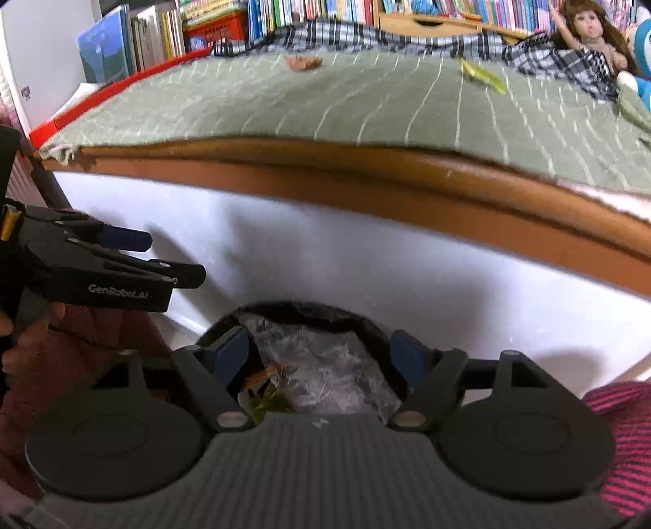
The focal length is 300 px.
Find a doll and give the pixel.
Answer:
(589, 29)

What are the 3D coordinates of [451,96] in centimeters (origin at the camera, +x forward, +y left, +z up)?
(22.5, -11.4, 14.6)

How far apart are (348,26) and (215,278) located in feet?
2.157

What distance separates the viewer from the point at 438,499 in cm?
3.4

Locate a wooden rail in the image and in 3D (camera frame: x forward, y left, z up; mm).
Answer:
(325, 171), at (217, -2, 66)

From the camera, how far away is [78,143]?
310 millimetres

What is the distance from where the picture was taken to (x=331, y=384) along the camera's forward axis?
0.318 m

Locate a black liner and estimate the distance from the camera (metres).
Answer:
(301, 307), 0.401 metres

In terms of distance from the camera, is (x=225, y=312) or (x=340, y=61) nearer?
(x=340, y=61)

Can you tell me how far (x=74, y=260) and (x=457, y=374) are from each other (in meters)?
0.164

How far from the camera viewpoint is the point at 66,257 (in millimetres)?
109

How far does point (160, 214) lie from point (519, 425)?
49.4 centimetres

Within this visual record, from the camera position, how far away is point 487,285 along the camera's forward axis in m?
0.262

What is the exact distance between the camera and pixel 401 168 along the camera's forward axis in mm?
177

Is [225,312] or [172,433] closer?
[172,433]

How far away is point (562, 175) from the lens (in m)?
0.128

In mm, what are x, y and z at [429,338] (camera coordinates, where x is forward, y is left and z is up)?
(354, -132, -97)

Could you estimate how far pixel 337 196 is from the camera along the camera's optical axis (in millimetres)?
235

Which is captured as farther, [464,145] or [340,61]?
[340,61]

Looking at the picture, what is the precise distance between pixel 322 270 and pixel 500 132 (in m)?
0.241

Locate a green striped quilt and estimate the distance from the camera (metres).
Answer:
(366, 106), 0.204 metres
